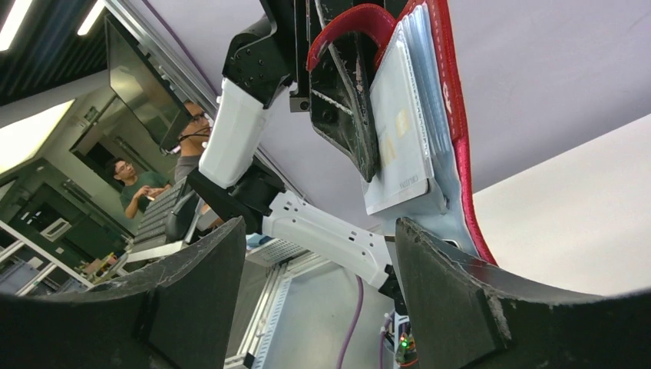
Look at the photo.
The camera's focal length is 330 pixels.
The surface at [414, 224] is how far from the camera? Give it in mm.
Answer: 130mm
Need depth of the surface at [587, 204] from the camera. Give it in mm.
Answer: 504mm
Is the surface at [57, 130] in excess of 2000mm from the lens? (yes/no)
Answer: yes
